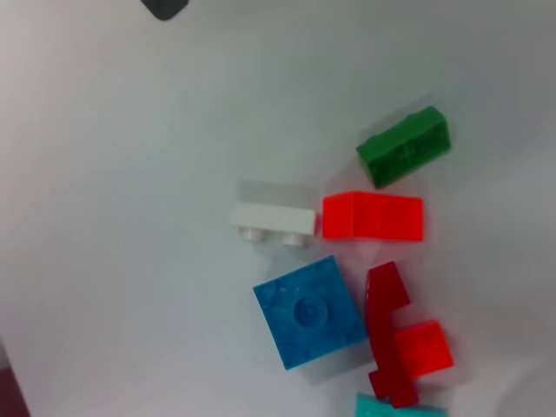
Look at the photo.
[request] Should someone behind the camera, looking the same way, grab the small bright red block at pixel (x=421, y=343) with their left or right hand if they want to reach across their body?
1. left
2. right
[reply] 1.
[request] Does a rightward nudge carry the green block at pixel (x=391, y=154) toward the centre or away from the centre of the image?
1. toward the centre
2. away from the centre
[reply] 2.
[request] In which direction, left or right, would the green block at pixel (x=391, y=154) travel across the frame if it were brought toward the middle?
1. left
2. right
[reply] 1.
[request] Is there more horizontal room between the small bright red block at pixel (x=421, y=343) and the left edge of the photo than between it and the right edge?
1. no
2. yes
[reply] 2.
